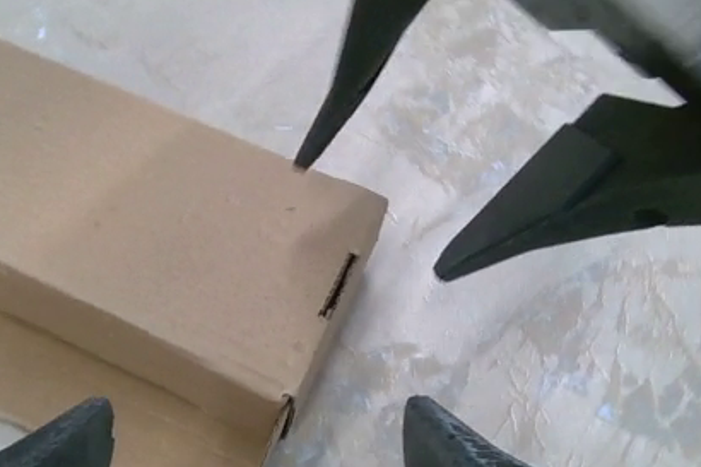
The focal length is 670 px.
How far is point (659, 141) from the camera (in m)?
0.160
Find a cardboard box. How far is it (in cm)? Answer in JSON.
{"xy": [52, 243], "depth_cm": 23.1}
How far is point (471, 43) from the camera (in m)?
0.383
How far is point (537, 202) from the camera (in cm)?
19.3
